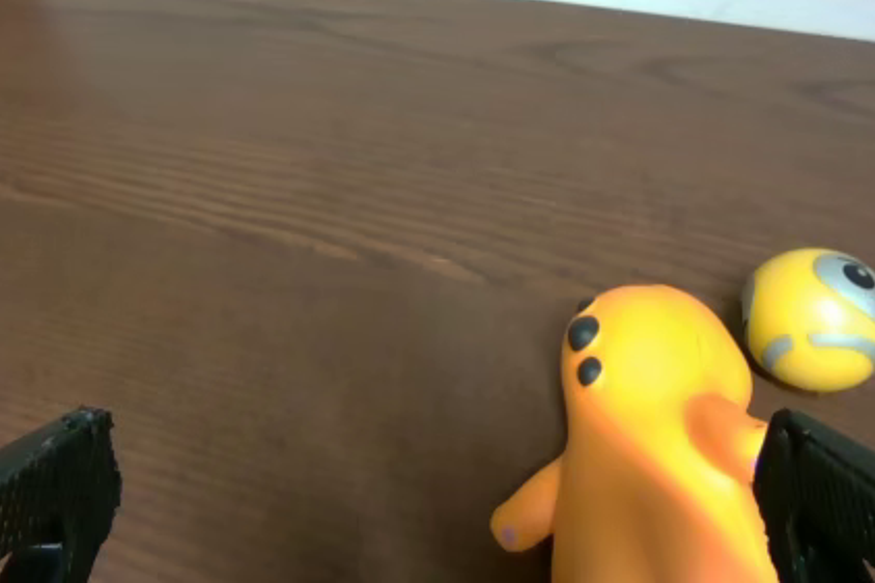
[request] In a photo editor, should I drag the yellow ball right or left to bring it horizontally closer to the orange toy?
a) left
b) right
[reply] a)
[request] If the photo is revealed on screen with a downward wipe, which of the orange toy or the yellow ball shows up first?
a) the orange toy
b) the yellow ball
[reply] b)
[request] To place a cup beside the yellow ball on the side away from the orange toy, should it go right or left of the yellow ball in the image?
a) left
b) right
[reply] b)
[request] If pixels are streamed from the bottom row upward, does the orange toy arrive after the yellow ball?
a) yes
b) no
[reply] b)
